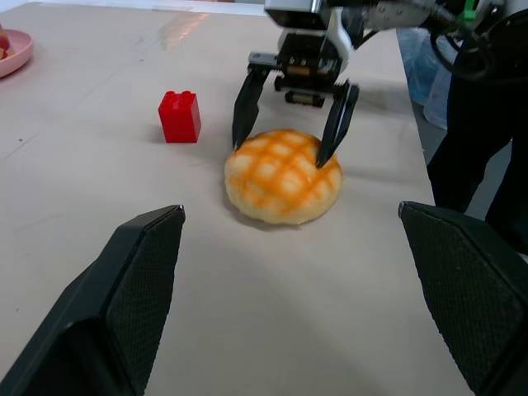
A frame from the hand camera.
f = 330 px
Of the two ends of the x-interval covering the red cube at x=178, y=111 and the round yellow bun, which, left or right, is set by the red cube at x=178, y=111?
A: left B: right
A: left
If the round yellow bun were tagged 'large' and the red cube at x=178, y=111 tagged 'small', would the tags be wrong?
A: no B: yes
A: no
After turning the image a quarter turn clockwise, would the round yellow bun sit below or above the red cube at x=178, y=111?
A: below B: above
A: below
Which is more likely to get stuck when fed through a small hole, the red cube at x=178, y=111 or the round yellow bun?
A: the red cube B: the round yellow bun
B: the round yellow bun
